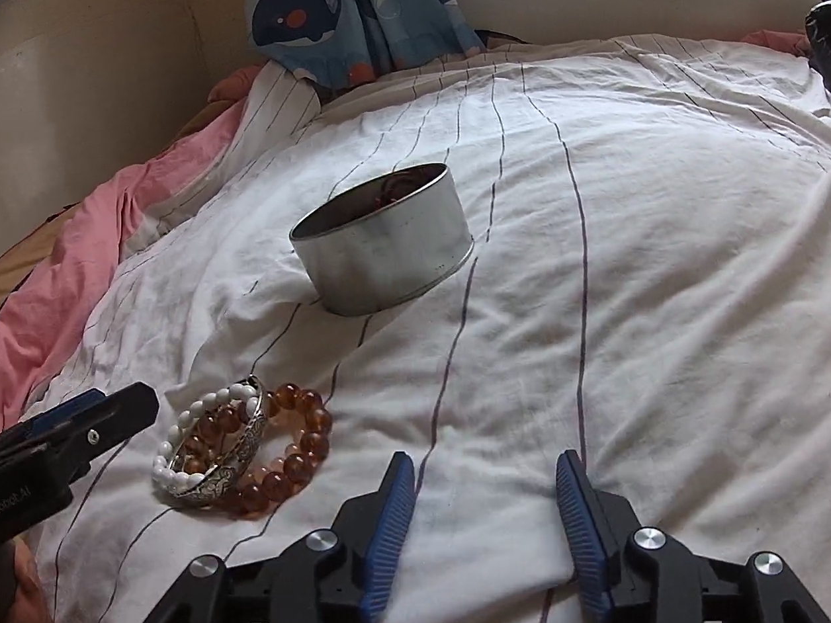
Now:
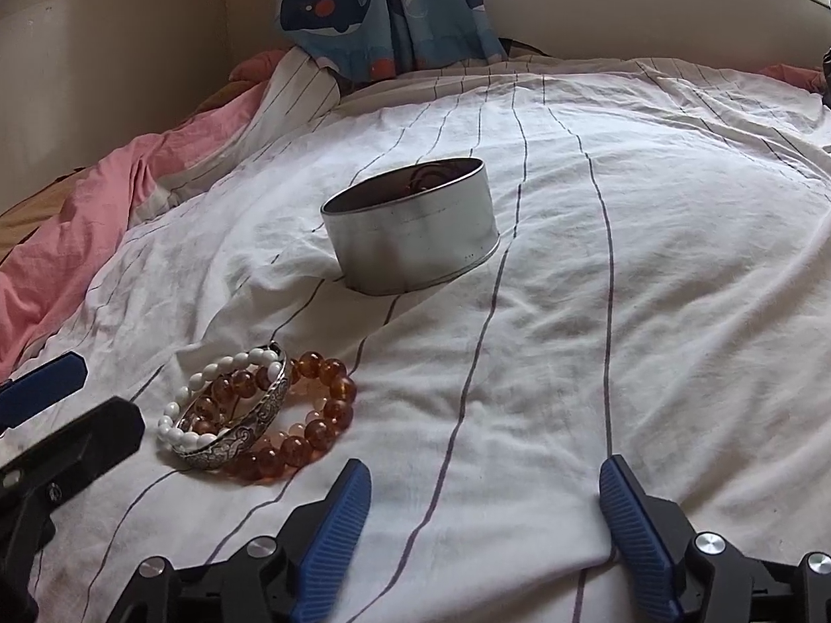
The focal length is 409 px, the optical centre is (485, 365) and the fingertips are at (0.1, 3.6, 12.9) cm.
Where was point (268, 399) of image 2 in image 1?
[246, 437]
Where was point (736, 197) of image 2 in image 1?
[719, 174]
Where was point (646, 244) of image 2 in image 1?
[621, 237]
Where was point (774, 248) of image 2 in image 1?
[763, 226]
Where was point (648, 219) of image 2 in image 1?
[625, 208]
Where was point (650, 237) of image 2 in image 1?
[625, 229]
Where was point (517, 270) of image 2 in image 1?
[488, 277]
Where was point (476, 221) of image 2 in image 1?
[443, 230]
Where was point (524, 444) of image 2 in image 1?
[496, 467]
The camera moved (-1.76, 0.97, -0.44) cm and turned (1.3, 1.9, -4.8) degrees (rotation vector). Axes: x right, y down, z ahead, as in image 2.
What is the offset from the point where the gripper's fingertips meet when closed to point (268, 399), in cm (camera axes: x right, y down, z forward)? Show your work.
Same point in image 1: (246, 437)
Lens distortion: too large to triangulate
Depth by eye ≈ 13.9 cm
Right of the camera ≈ -8.2 cm
Down from the camera ≈ 1.3 cm
Offset = (right, down, depth) - fingertips = (-8.2, 1.3, 13.9) - (0.1, 3.6, 12.9) = (-8.3, -2.3, 1.0) cm
Would the fingertips close on that exact spot? no
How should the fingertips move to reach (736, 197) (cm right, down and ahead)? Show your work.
Same point in image 1: (719, 174)
Lens distortion: too large to triangulate
Depth by eye ≈ 23.0 cm
Right of the camera ≈ 17.6 cm
Down from the camera ≈ -11.8 cm
Offset = (right, down, depth) - fingertips = (17.6, -11.8, 23.0) - (0.1, 3.6, 12.9) = (17.5, -15.4, 10.1) cm
Would the fingertips close on that exact spot? no
